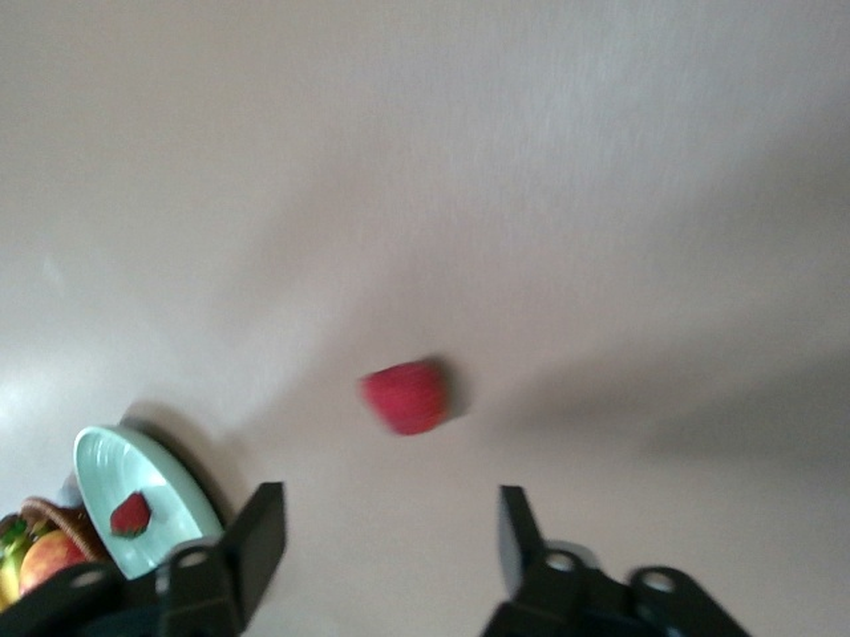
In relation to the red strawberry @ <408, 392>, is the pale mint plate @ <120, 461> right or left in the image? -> left
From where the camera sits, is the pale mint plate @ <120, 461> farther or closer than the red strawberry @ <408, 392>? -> farther
